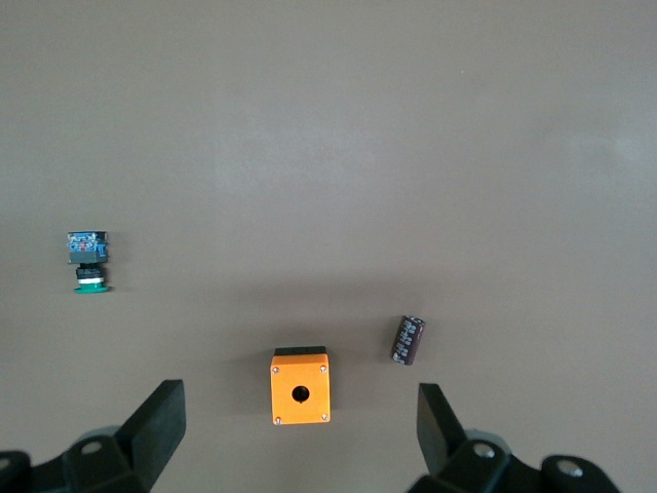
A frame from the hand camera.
### How far are the fingers' ends from the orange box at (300,387)? A rough figure will do.
Distance is 0.36 m.

